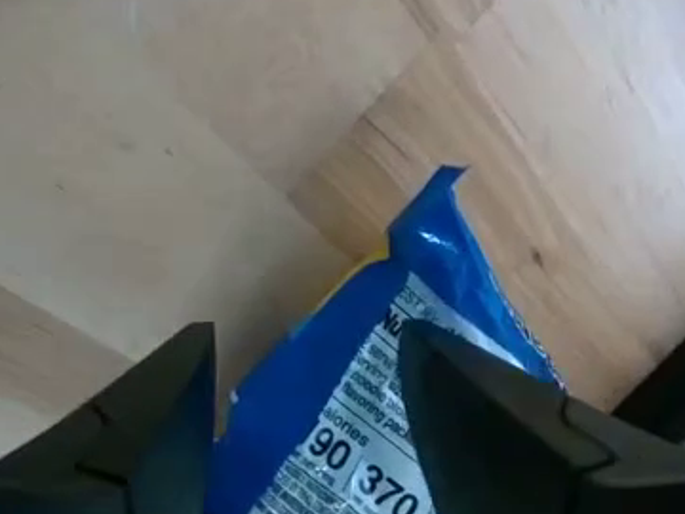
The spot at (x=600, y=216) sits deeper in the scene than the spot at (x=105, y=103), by 7.5 centimetres.
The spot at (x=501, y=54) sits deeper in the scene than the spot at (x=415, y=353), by 2.5 centimetres.
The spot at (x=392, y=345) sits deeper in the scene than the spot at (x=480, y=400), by 2.7 centimetres.
